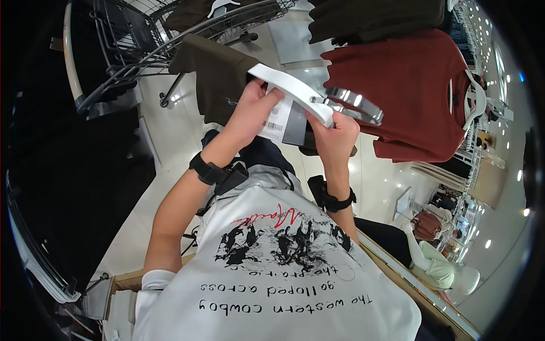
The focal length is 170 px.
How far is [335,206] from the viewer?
31.1cm

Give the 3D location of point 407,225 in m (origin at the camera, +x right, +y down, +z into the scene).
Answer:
(1.109, 0.444, 1.060)

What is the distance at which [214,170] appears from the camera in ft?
0.86

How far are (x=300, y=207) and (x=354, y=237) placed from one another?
0.15 m

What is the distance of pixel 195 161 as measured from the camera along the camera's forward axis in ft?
0.84

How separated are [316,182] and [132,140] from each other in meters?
1.28

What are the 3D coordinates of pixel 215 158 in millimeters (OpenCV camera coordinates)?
(-88, -20, 261)

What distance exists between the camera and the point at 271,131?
11.33 inches

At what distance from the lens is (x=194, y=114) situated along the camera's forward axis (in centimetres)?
107.2

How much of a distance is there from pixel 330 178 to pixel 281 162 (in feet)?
0.92

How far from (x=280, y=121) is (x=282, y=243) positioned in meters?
0.19

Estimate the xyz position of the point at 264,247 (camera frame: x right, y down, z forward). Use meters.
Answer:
(-0.012, 0.111, 0.235)

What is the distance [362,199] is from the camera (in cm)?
231.9

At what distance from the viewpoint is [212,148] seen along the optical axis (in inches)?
9.96

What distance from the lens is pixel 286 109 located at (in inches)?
10.56

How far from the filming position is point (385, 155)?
57.6 cm
